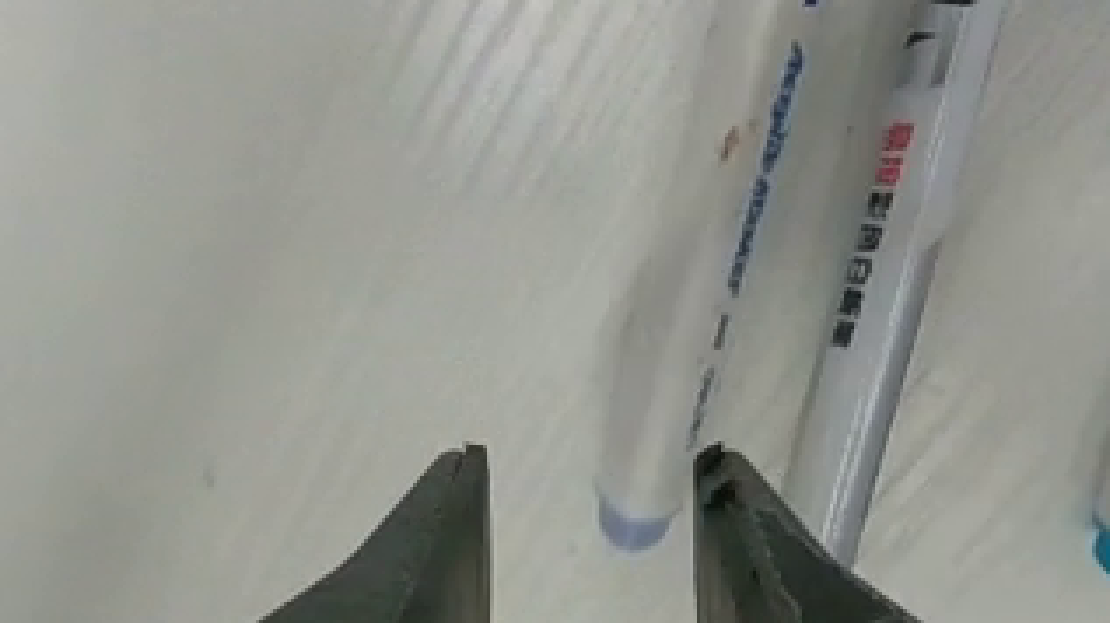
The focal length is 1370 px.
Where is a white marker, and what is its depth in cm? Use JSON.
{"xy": [674, 341], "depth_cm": 17.8}
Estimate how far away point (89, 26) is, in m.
0.183
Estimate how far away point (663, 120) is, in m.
0.173
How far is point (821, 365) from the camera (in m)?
0.178
